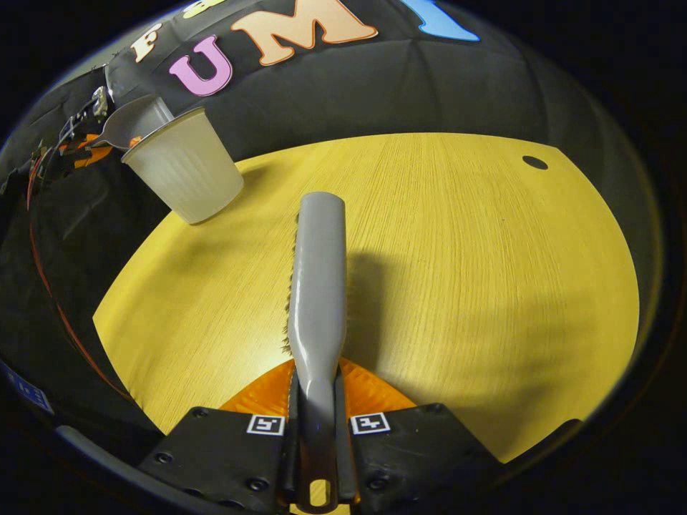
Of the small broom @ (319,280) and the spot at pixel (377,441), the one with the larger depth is the small broom @ (319,280).
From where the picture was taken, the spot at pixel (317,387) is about ninety-eight millimetres away.
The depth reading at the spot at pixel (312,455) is seventy-five millimetres.
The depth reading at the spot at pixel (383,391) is ninety-six millimetres.
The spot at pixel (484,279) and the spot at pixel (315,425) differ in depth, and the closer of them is the spot at pixel (315,425).
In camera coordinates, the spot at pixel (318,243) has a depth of one hundred thirty-seven millimetres.
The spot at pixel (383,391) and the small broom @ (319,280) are seventy-five millimetres apart.
